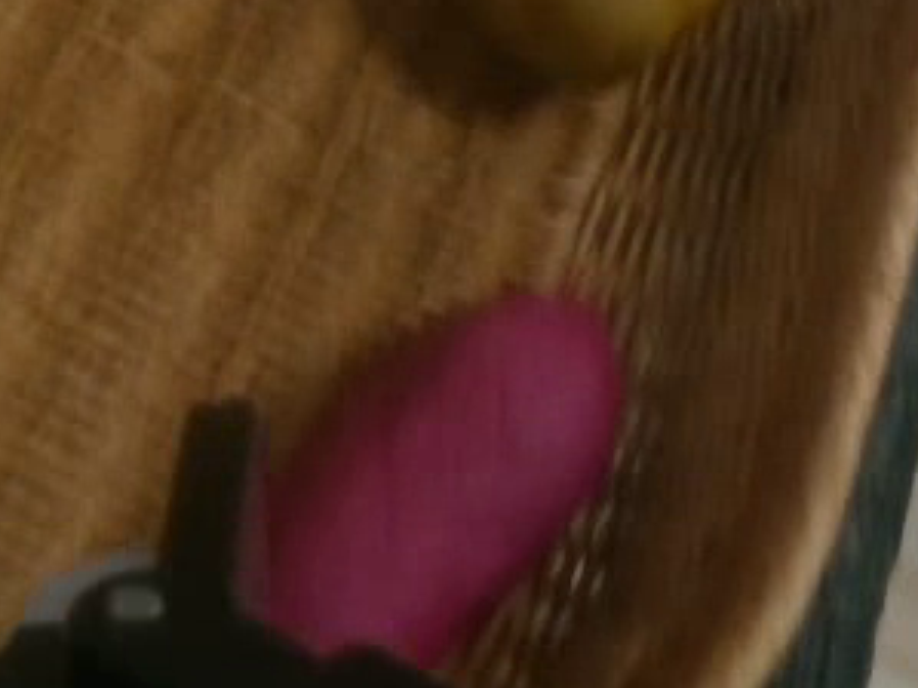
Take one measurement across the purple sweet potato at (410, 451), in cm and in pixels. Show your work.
True size ~ 4.8 cm
Edge pixels: (342, 391), (536, 561)
Size in pixels = sqrt((536 - 342)**2 + (561 - 391)**2) = 258 px
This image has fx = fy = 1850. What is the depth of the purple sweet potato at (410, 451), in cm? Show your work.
Depth = focal length * true size / size in pixels = 1850 * 4.8 / 258 = 34.4 cm
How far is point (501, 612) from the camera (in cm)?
33.6
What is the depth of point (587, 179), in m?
0.394
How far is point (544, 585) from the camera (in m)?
0.340
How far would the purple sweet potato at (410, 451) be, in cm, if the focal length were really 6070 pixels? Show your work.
Depth = focal length * true size / size in pixels = 6070 * 4.8 / 258 = 112.9 cm
